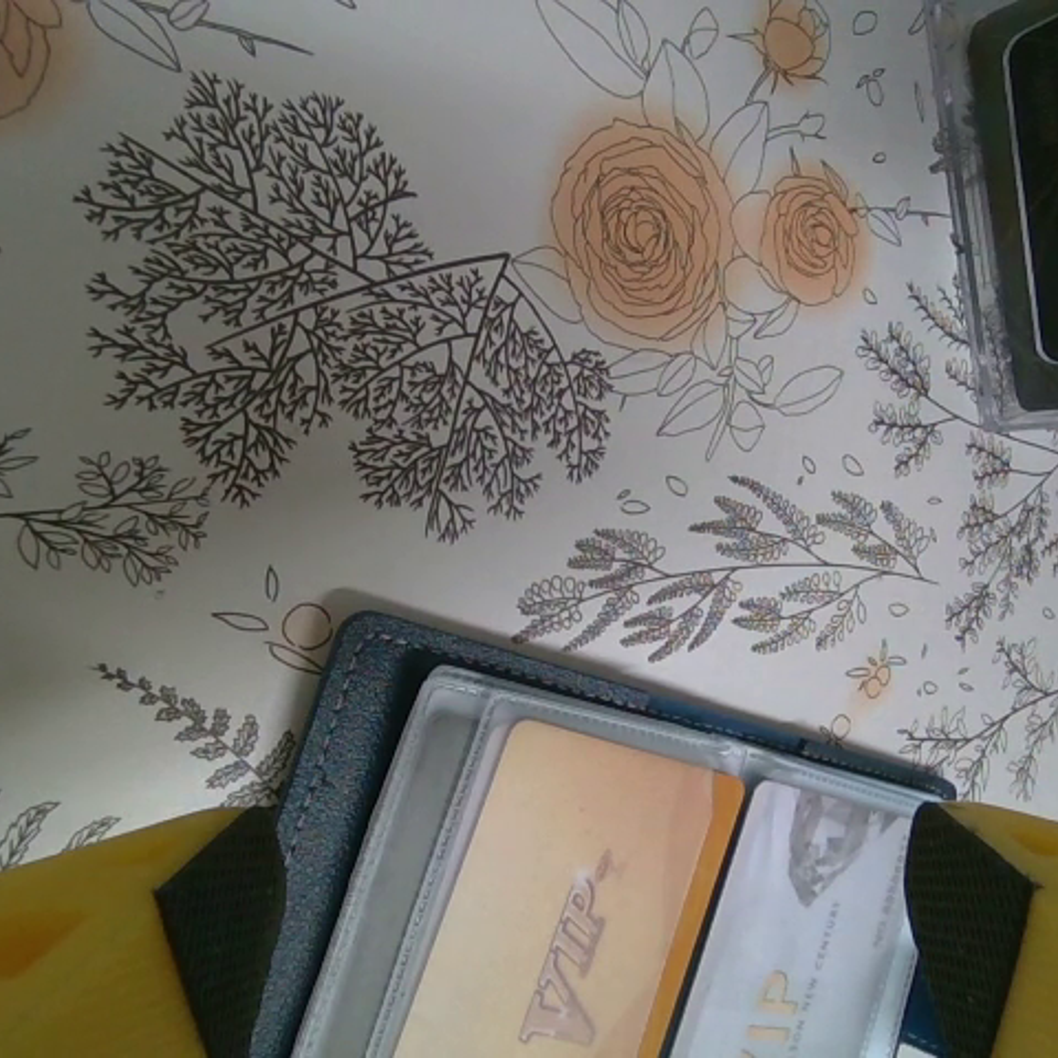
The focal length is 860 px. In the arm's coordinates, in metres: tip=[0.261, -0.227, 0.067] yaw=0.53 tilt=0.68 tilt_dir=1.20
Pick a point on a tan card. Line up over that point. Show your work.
Tan card: pixel (576, 913)
Where the gripper would land: (438, 745)
Offset right in the image ≈ 0.025 m
Offset up in the image ≈ -0.033 m
Image right, in the arm's axes = (cos(yaw), sin(yaw)) = (cos(0.53), sin(0.53)) = (0.863, 0.506)
Image up, in the arm's axes = (-sin(yaw), cos(yaw)) = (-0.506, 0.863)
Move = offset right * image right + offset up * image up = 0.025 * (0.863, 0.506) + (-0.033) * (-0.506, 0.863) = (0.038, -0.016) m
Goal = tip + move = (0.261, -0.227) + (0.038, -0.016) = (0.299, -0.243) m
Distance to move = sqrt(0.038^2 + (-0.016)^2) = 0.041 m
Lined up to begin with (within 0.02 m)? 0.041 >= 0.02, so no
